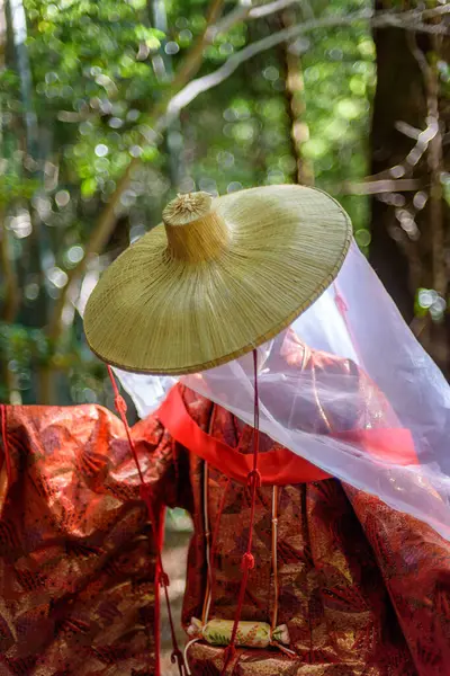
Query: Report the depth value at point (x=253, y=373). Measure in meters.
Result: roughly 1.84 meters
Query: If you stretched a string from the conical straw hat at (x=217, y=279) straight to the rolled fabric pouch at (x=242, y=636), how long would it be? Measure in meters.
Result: roughly 0.64 meters
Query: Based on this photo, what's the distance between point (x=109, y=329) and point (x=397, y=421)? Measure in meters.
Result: roughly 0.52 meters
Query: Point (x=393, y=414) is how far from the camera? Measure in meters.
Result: roughly 1.85 meters
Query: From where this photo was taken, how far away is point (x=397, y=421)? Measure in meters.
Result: roughly 1.84 meters
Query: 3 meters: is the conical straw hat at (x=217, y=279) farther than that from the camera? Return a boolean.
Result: false
